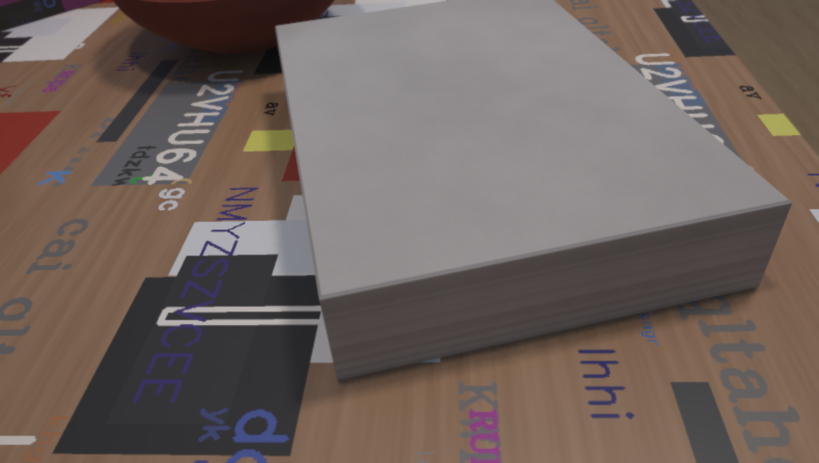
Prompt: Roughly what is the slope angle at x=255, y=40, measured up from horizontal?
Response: about 39 degrees

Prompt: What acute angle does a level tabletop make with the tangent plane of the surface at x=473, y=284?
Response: about 90 degrees

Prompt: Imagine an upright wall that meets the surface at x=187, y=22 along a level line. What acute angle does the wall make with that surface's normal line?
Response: about 66 degrees

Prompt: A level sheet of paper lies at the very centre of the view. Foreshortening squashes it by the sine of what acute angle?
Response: about 39 degrees

